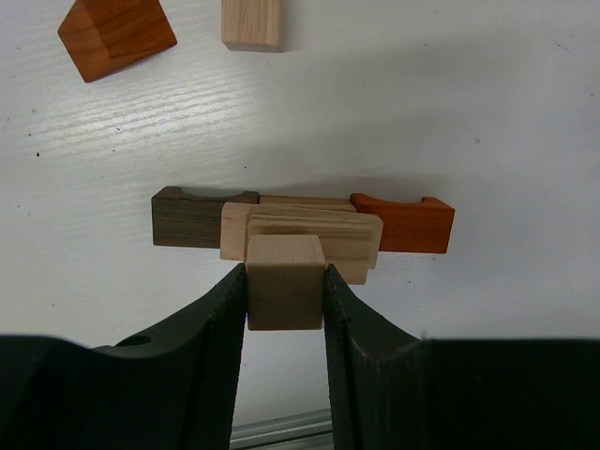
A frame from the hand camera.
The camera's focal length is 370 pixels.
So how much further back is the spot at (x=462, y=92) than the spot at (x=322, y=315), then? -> 85 millimetres
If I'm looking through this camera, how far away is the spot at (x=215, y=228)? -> 214 millimetres
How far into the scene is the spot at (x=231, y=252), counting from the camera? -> 204 millimetres
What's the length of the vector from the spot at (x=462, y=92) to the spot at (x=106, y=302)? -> 275 millimetres
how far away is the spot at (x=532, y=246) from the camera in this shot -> 267 millimetres
